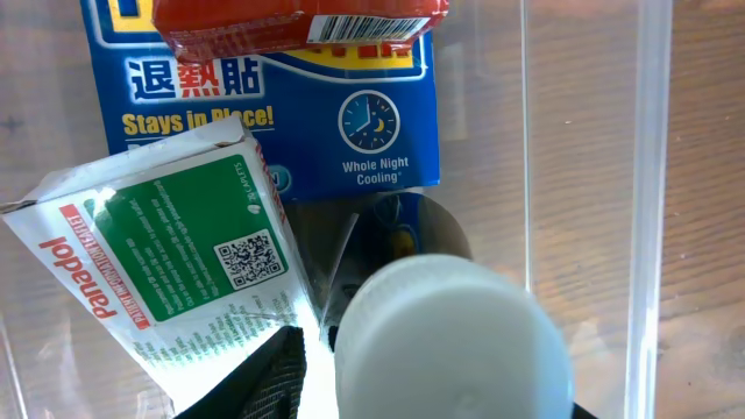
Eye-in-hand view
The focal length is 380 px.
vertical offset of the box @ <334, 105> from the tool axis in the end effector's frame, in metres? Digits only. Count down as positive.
-0.049
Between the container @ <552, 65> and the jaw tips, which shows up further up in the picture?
the container @ <552, 65>
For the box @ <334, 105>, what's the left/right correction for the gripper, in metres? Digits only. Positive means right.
-0.012
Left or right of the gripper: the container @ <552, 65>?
right
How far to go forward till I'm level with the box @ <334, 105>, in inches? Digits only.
2.0
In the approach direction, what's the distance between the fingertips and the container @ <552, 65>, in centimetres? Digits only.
11.5
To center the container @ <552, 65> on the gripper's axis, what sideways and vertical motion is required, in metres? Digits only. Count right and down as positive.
(0.082, -0.056)
